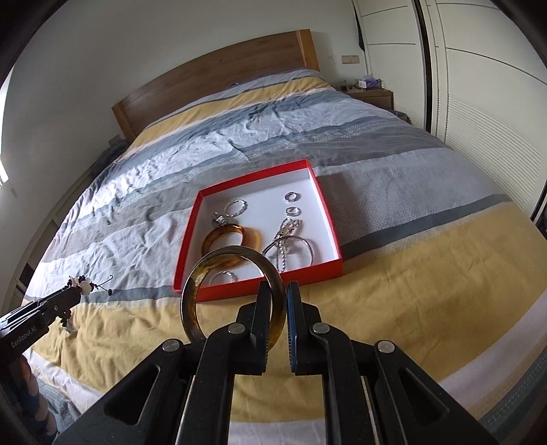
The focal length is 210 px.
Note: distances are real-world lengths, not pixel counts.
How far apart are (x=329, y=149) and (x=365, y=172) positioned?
12.6 cm

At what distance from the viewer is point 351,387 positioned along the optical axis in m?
0.048

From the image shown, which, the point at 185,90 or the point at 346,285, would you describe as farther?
the point at 185,90

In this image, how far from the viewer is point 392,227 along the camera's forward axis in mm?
251

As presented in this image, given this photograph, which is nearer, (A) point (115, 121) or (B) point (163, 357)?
(B) point (163, 357)

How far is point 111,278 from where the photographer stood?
1.048ft

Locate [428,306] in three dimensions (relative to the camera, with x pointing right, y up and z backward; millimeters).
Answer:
(156, -77, -170)

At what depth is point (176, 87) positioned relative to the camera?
1.298m

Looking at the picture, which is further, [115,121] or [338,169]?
[115,121]

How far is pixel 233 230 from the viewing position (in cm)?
32.4

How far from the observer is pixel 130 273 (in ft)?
1.049

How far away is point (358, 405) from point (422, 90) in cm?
157.6

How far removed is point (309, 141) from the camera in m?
0.496

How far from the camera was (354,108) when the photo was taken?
64.5 centimetres

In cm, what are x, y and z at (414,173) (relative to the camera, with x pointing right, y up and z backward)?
(24.8, 10.8, -31.5)

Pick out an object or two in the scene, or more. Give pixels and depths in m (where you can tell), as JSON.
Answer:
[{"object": "red tray", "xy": [327, 221]}, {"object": "dark olive-brown bangle", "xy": [191, 294]}, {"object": "amber bangle", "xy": [232, 240]}, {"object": "nightstand", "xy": [369, 94], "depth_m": 1.240}]

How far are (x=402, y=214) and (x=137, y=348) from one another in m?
0.416

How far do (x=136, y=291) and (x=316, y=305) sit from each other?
294 mm
